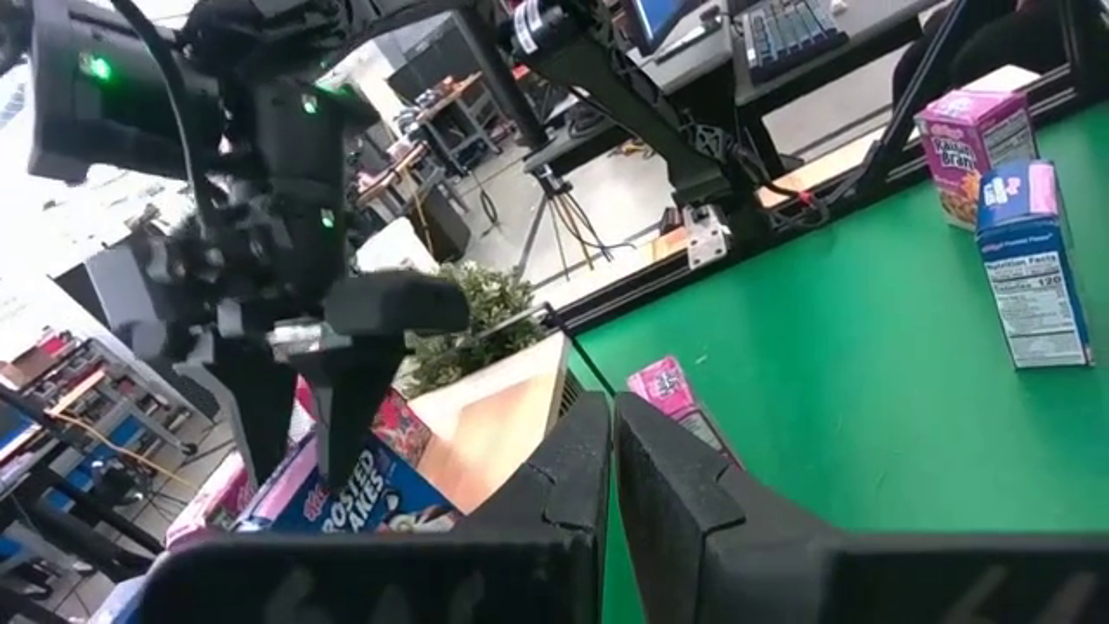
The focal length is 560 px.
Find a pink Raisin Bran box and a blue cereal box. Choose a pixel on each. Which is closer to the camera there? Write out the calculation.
Pink Raisin Bran box: at (972, 123), depth ≈ 43.8 cm
Blue cereal box: at (1023, 215), depth ≈ 33.1 cm
Compare the depths: 33.1 < 43.8
Answer: blue cereal box
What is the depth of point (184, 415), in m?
4.106
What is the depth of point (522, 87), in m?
1.133
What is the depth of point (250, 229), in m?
0.247
